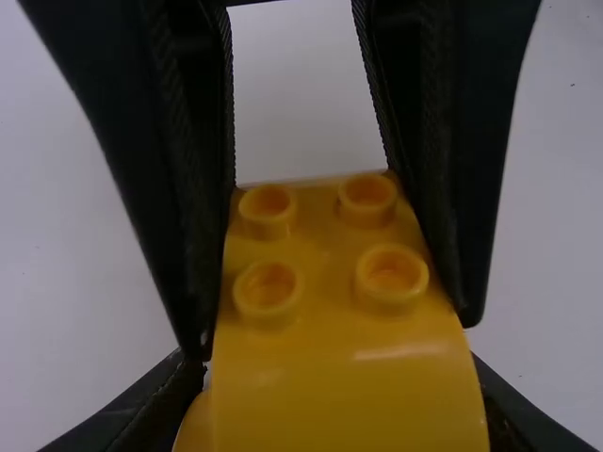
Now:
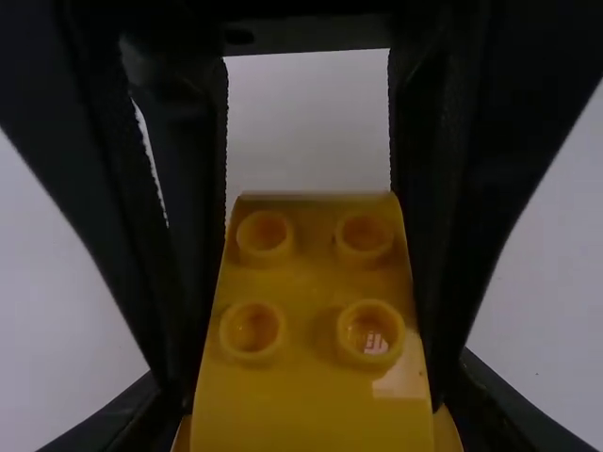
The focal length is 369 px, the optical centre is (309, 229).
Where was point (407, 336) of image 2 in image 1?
moved
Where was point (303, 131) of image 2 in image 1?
[294, 138]
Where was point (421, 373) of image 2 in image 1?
on the gripper
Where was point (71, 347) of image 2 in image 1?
[56, 357]
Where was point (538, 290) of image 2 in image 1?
[525, 297]
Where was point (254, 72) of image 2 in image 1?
[245, 79]
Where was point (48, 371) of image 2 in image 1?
[32, 382]
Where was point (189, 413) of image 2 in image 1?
on the gripper
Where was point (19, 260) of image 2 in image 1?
[5, 268]
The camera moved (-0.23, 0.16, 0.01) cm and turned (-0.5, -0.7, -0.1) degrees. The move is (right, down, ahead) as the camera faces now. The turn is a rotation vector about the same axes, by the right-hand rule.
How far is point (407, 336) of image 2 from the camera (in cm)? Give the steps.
Same point in image 1: it moved, so can't triangulate
Depth: about 5.9 cm
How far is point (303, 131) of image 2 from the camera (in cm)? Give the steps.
Same point in image 1: (294, 138)
Lens distortion: small
Corrected for the turn = (294, 138) rotated by (0.5, 0.7, 0.1) degrees = (299, 135)
Shift in x = 299 - 303 = -4 px, too small to triangulate
Depth: about 17.3 cm
